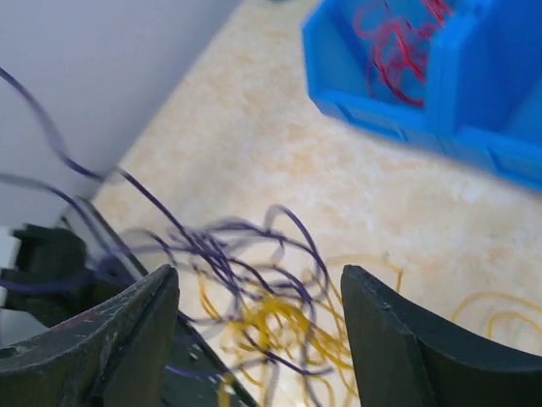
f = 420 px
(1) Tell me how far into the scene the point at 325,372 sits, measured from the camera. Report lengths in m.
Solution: 0.335m.
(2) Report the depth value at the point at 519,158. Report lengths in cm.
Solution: The point at 519,158 sits about 27.4cm away.
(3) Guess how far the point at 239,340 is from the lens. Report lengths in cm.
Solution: Estimated at 39.7cm.
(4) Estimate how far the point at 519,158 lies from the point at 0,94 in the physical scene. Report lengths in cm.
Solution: Just about 67.3cm.
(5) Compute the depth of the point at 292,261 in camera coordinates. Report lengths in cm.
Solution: Estimated at 40.7cm.
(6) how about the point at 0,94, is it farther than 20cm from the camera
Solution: yep
